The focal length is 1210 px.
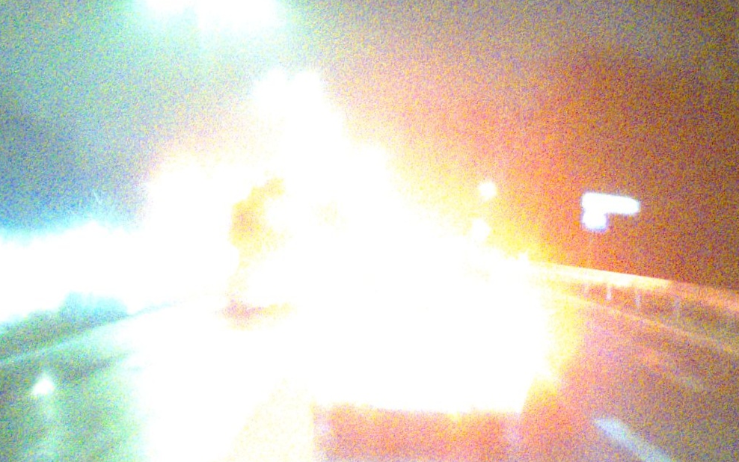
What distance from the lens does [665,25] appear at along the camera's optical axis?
67.5 ft

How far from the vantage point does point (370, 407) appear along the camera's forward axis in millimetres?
8884

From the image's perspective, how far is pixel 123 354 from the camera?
1641 cm

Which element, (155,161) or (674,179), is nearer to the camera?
(674,179)

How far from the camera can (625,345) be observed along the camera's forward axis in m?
39.6

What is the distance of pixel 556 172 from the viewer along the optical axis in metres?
39.8

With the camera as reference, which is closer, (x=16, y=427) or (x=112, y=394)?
(x=16, y=427)

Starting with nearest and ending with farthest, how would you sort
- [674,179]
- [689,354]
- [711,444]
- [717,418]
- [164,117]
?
[711,444] → [717,418] → [689,354] → [674,179] → [164,117]

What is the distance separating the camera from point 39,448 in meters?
9.14

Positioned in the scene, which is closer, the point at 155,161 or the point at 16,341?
the point at 16,341

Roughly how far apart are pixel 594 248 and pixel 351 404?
3147 centimetres

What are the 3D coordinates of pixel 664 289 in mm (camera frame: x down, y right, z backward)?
(1835, 9664, -39184)

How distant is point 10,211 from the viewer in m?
62.1

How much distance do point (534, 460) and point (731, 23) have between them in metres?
10.5

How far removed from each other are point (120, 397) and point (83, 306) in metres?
12.2

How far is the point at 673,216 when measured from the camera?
39.2 metres

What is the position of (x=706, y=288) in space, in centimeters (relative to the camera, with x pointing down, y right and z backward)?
(134, 826, -2929)

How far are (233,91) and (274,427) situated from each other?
33.2 m

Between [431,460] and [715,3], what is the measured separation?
1092cm

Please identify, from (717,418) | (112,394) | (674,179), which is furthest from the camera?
(674,179)

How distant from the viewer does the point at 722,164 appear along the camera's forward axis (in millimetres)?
44352

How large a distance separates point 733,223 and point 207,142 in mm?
18343

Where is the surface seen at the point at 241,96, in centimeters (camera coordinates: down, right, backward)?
(-452, -448, -4282)
